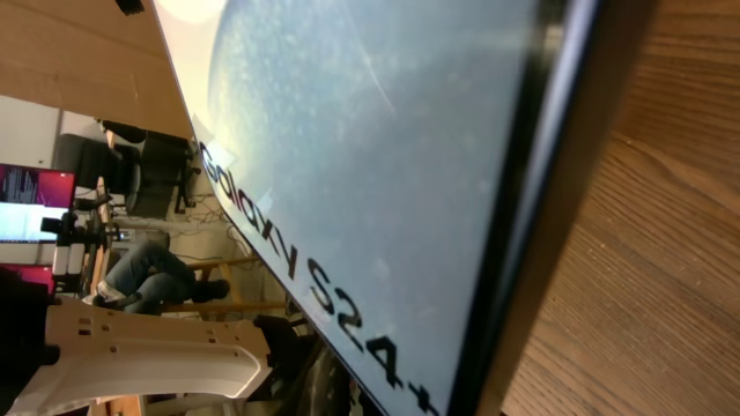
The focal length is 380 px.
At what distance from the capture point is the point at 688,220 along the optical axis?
0.272 m

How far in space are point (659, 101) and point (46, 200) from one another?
7.961 feet

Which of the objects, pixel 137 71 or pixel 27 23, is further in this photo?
pixel 137 71

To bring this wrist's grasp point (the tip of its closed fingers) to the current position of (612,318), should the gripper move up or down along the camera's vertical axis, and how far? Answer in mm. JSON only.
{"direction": "down", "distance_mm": 56}

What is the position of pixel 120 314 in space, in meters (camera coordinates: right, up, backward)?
(-0.206, -0.091, -0.311)

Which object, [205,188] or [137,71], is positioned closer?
[137,71]

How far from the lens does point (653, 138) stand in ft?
0.961

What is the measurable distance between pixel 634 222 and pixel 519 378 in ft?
0.569

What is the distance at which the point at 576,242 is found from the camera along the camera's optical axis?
326 millimetres

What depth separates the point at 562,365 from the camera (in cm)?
32.5

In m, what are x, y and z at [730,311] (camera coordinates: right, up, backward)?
(0.246, -0.071, -0.252)

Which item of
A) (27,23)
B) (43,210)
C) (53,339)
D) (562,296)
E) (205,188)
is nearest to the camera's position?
(53,339)

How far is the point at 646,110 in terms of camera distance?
11.73 inches

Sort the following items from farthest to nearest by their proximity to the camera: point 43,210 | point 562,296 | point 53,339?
point 43,210, point 562,296, point 53,339

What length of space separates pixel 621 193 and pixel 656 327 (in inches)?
4.16

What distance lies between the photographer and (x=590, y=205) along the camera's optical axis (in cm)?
32.2

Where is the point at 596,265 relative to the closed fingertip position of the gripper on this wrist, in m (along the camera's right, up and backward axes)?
(0.194, -0.015, -0.219)

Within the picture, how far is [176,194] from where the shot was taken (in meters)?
3.255

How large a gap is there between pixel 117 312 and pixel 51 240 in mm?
2220

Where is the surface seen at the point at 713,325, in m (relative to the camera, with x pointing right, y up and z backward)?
(0.240, -0.082, -0.257)

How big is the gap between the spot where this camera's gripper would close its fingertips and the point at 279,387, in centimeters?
33.9

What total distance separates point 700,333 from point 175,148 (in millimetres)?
3430

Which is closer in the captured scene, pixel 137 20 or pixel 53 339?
pixel 53 339

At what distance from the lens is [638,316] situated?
0.945 feet

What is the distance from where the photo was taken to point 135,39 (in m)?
0.623

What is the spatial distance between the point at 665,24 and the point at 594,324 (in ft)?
0.812

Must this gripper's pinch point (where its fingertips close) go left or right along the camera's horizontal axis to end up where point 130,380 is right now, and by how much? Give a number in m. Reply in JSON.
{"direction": "left", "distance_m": 0.188}
